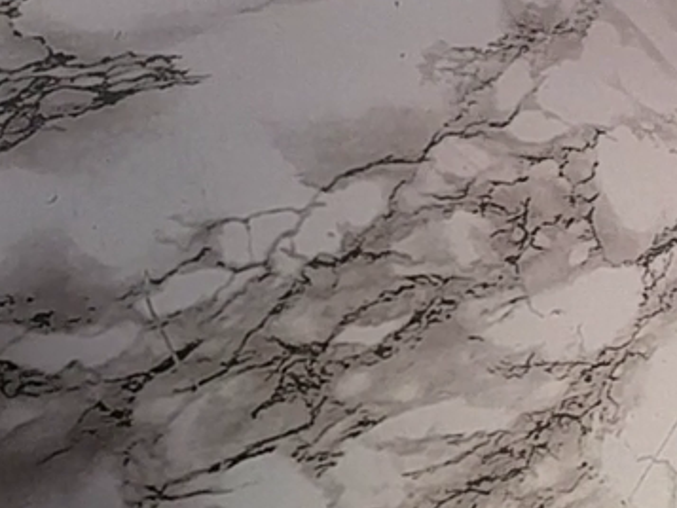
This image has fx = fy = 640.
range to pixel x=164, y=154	160mm.
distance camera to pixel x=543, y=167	209mm.
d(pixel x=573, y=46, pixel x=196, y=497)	215mm.
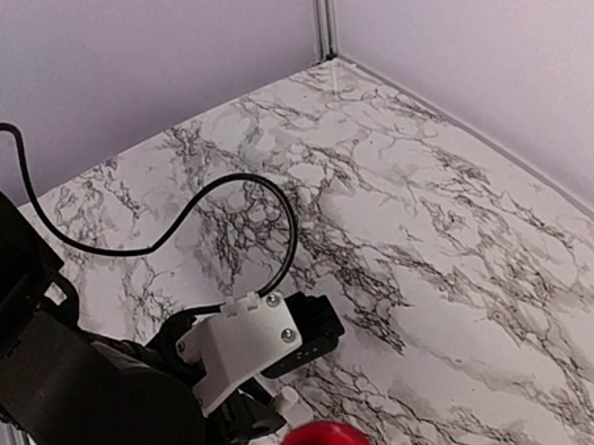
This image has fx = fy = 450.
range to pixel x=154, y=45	728mm.
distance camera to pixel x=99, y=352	131mm.
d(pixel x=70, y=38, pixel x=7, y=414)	682mm.
